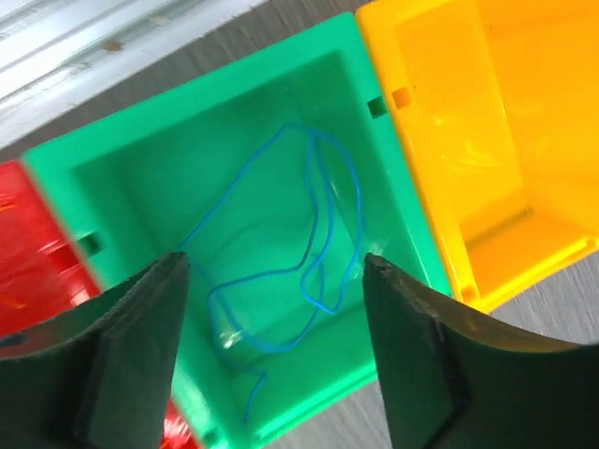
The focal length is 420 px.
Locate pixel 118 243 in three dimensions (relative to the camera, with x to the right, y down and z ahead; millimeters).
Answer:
(-63, 6, 143)

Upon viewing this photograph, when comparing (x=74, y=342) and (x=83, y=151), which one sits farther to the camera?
(x=83, y=151)

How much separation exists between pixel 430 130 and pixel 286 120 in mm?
88

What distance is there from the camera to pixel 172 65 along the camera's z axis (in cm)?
20.5

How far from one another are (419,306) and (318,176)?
144 millimetres

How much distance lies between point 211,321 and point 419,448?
0.16 metres

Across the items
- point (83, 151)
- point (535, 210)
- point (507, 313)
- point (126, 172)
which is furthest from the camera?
point (507, 313)

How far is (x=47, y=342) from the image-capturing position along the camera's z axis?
74 mm

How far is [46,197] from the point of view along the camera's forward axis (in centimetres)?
13.0

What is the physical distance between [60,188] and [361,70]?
0.357 ft

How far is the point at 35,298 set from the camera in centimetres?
20.2

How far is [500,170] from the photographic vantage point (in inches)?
10.47

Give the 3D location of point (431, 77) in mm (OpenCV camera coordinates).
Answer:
(75, -84, 240)

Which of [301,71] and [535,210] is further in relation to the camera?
[535,210]

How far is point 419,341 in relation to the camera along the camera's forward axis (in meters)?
0.09

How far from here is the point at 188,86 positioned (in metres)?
0.14

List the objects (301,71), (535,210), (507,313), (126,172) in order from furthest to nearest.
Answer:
(507,313), (535,210), (126,172), (301,71)

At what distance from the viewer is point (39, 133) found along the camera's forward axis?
19.7 cm

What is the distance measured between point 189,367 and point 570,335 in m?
0.29

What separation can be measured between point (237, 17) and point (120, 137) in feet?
0.37

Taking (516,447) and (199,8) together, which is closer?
(516,447)

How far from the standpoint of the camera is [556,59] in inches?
8.24

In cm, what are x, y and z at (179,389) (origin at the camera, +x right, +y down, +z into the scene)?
(-4.4, 6.0, 15.3)
